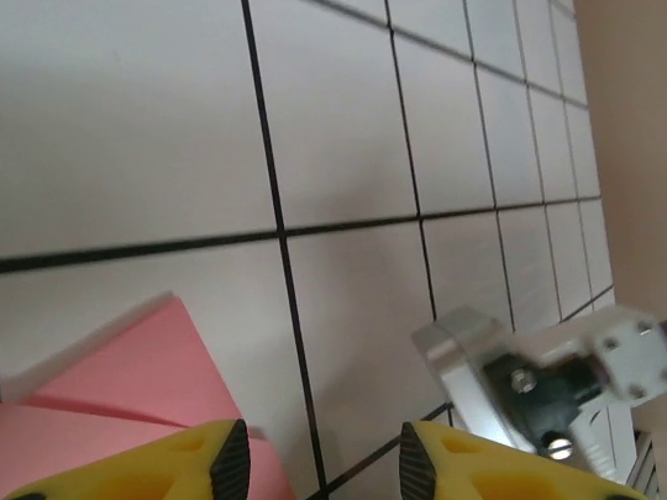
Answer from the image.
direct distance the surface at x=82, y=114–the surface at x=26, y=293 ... 5.1 cm
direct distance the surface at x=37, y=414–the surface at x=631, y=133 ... 65.9 cm
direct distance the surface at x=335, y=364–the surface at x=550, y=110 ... 36.5 cm
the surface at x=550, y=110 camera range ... 45.2 cm
